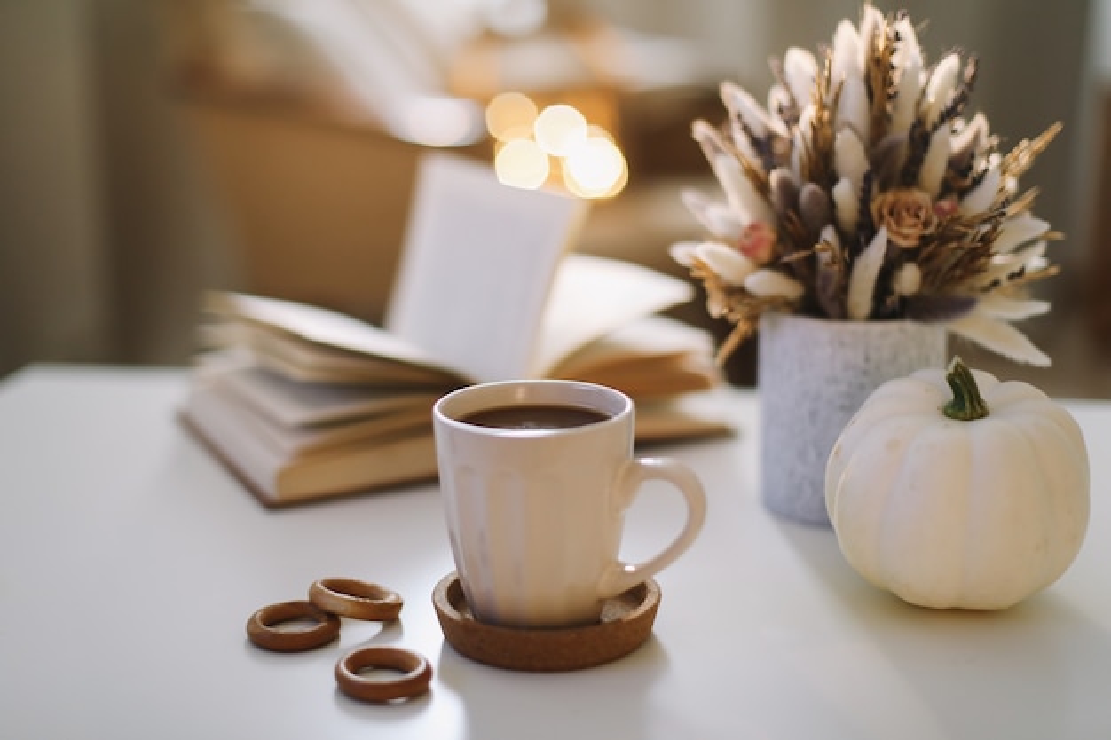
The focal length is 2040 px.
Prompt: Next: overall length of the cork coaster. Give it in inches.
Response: 3.5

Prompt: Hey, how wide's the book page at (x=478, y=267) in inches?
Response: 4.8

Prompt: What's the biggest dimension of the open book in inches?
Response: 11.8

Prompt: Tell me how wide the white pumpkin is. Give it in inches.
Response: 4.6

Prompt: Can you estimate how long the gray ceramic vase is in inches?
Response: 4.1

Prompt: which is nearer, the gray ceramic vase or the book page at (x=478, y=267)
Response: gray ceramic vase

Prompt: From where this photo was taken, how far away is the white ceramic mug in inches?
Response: 34.2

